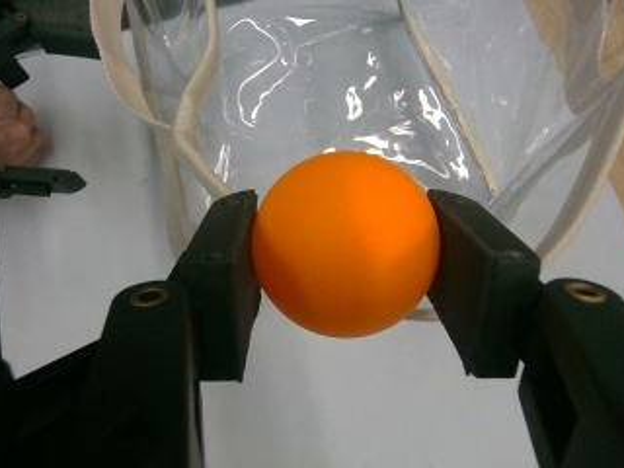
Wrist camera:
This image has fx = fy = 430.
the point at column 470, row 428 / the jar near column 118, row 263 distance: No jar in view
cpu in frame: NO
